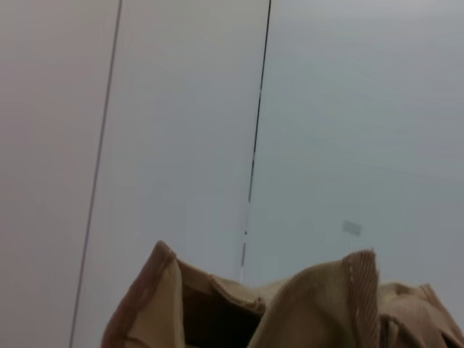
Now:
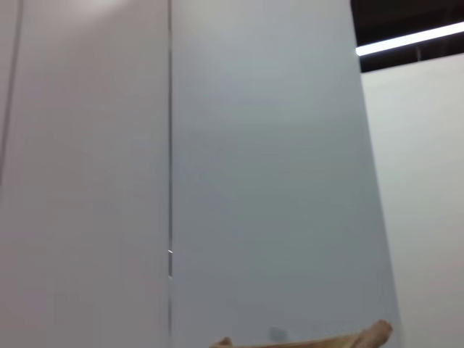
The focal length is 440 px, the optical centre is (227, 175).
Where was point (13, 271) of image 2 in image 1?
[126, 130]
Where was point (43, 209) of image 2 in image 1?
[152, 78]
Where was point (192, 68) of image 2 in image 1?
out of view
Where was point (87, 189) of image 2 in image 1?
[189, 66]
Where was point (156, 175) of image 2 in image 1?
[252, 62]
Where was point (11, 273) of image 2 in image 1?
[124, 132]
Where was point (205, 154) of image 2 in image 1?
[302, 45]
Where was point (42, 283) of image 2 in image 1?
[148, 145]
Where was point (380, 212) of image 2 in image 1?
out of view
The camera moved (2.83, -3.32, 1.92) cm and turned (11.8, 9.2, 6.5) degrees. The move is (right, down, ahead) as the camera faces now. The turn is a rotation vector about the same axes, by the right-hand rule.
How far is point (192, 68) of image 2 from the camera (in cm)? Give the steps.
Same point in image 1: out of view, so can't triangulate
Estimated depth ~ 95.8 cm
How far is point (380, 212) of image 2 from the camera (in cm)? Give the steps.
Same point in image 1: out of view, so can't triangulate
Estimated depth ~ 76.1 cm
